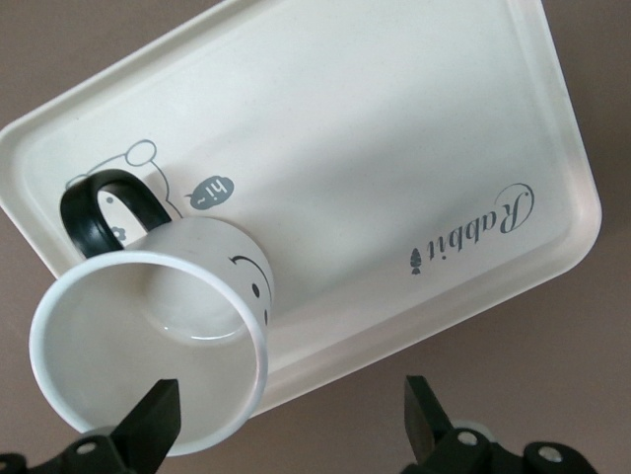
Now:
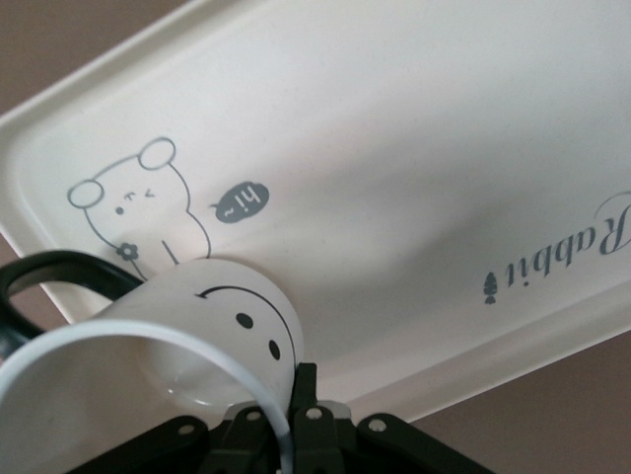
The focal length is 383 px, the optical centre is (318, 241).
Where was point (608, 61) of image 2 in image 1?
[496, 82]
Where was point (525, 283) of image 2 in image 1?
[443, 257]
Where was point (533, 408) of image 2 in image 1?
[455, 360]
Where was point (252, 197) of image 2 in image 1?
[220, 188]
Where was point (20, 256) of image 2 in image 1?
[25, 238]
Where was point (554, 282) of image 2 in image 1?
[466, 256]
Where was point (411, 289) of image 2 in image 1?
[352, 263]
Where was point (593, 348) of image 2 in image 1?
[499, 309]
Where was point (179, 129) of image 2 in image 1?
[159, 133]
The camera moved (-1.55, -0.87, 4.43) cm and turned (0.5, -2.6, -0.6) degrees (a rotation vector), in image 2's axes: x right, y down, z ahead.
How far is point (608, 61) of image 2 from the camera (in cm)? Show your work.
Same point in image 1: (496, 82)
Lens distortion: small
With the camera's turn undone = (496, 82) rotated by (-0.5, 2.6, 0.6) degrees = (519, 84)
Shift in x = 519 - 608 = -89 px
Pixels from centre = 519 - 318 = 201 px
Depth = (focal length · move right - pixels from centre · move ahead) / shift = (383 · (-1.55) - 201 · 4.43) / (-89) = (-593.65 - 890.43) / (-89) = -1484.08 / (-89) = 16.7 cm
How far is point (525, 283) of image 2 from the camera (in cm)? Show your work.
Same point in image 1: (443, 257)
Lens distortion: small
With the camera's turn undone = (443, 257) rotated by (-0.5, 2.6, 0.6) degrees = (462, 262)
Shift in x = 462 - 525 = -63 px
Pixels from centre = 462 - 318 = 144 px
Depth = (focal length · move right - pixels from centre · move ahead) / shift = (383 · (-1.55) - 144 · 4.43) / (-63) = (-593.65 - 637.92) / (-63) = -1231.57 / (-63) = 19.5 cm
